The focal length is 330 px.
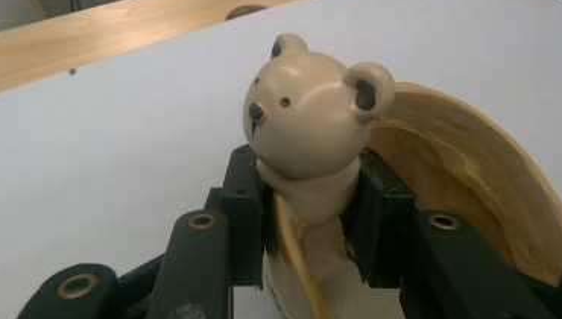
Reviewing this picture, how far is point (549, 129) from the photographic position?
21.9cm

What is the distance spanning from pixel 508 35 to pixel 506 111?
9.3cm

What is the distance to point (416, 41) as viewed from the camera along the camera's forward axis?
0.859 feet

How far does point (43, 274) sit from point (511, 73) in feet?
1.04

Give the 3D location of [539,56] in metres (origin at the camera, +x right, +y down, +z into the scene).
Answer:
(0.200, -0.079, 0.264)

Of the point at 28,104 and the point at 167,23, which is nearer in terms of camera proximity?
the point at 28,104

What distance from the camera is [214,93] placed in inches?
8.35

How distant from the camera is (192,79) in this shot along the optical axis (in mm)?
217

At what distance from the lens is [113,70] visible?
0.22m

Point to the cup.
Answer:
(479, 183)

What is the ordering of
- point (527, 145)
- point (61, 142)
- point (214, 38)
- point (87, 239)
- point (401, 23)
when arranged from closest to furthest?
point (87, 239) < point (61, 142) < point (527, 145) < point (214, 38) < point (401, 23)

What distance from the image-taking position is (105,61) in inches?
8.67

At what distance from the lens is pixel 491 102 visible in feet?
0.75

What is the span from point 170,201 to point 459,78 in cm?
21.4

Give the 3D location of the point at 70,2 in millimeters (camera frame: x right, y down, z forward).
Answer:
(-844, -631, 1289)

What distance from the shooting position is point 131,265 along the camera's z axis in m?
0.15

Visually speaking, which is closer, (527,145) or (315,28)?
(527,145)

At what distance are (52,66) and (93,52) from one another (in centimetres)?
3.1
